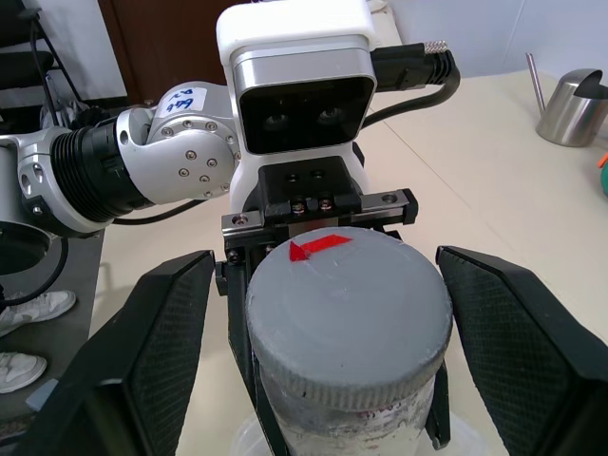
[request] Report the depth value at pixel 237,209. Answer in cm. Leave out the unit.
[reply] 17.3
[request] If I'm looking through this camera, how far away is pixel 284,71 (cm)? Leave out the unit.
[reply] 10.3
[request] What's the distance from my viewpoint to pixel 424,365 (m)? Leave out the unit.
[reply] 0.078
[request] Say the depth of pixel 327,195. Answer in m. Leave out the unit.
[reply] 0.140
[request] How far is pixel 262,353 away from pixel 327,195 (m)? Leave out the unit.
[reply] 0.073
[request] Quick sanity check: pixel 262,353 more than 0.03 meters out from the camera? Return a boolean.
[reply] True
